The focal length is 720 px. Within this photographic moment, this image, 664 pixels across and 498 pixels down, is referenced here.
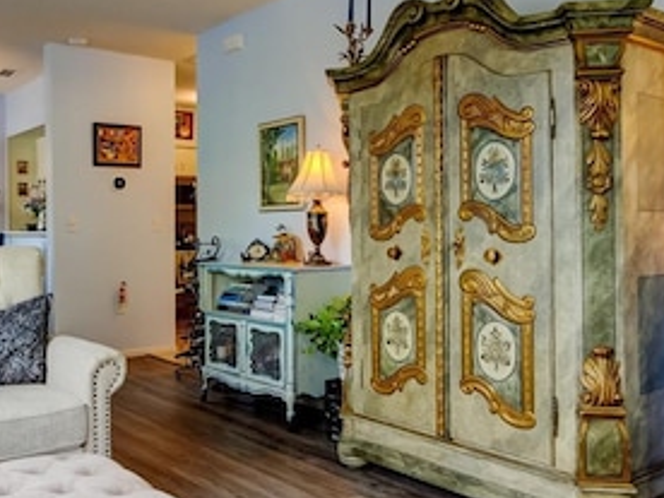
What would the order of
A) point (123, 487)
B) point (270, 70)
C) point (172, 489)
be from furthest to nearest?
point (270, 70)
point (172, 489)
point (123, 487)

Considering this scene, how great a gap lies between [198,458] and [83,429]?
980 mm

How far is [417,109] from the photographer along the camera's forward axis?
10.4 feet

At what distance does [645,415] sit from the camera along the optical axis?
9.11ft

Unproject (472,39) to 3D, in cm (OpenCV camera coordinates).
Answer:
(55, -84, 292)

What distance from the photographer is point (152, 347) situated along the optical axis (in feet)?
20.6

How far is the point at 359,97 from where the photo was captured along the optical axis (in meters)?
3.47

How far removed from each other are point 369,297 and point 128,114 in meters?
3.59

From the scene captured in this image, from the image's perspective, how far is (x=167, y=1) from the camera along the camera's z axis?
4720mm

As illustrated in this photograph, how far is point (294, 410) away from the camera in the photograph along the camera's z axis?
13.9 ft

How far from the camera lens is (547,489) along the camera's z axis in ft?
9.06

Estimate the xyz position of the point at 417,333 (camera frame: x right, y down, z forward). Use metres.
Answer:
(0.35, 0.36, 3.21)

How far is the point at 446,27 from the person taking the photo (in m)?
3.01

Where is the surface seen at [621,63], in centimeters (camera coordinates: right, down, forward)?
(100, -65, 259)

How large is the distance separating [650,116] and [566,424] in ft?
3.81

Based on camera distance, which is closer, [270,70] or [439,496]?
[439,496]

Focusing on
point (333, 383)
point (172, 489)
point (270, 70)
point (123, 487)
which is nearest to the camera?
point (123, 487)

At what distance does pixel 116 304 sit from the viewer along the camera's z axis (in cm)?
603

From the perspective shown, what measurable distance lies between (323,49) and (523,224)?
2.21m

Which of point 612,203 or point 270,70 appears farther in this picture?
point 270,70

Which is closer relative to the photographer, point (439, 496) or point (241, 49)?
point (439, 496)

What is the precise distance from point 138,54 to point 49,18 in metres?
1.16

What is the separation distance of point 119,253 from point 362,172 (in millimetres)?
3280
